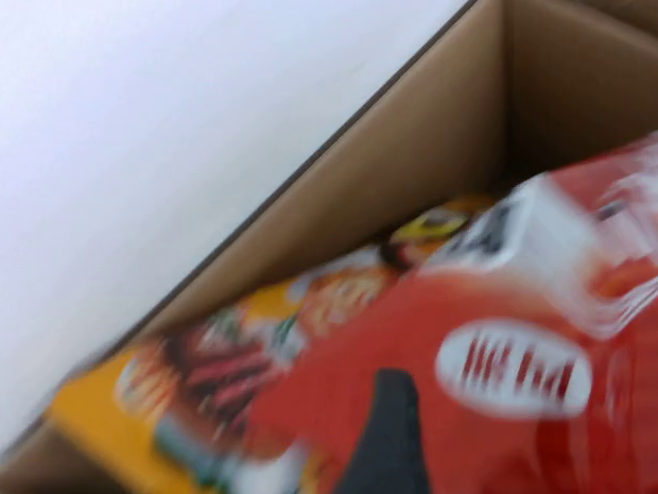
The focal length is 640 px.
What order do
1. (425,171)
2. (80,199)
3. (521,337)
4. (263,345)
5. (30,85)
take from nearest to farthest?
(521,337) → (30,85) → (80,199) → (263,345) → (425,171)

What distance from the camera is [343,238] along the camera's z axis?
0.323 m

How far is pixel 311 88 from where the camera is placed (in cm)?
25.7

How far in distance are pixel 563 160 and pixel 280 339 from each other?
20.7 centimetres

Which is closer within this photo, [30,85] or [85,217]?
[30,85]

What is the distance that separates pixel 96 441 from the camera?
0.224m

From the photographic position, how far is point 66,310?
23.2cm

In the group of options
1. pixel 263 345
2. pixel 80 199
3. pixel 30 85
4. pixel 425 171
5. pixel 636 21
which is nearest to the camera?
pixel 30 85

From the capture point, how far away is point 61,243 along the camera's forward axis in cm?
21.3

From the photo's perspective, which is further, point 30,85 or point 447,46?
point 447,46

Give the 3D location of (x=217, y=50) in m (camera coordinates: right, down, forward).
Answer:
(-0.037, -0.065, 0.214)

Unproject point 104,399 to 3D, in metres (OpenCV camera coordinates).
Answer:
(-0.082, 0.056, 0.234)

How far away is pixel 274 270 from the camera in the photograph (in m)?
0.296

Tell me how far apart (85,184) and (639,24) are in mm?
232

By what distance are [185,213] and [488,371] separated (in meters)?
0.141

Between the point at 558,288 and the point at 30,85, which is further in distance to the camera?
the point at 30,85

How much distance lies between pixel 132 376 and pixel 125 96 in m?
0.103

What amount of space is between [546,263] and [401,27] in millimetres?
160

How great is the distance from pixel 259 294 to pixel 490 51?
166mm

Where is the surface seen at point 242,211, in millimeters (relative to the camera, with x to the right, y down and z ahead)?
(-36, -15, 269)

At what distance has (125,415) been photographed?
22.8cm

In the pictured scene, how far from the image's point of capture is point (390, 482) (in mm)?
75

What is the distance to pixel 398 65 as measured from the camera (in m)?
0.290
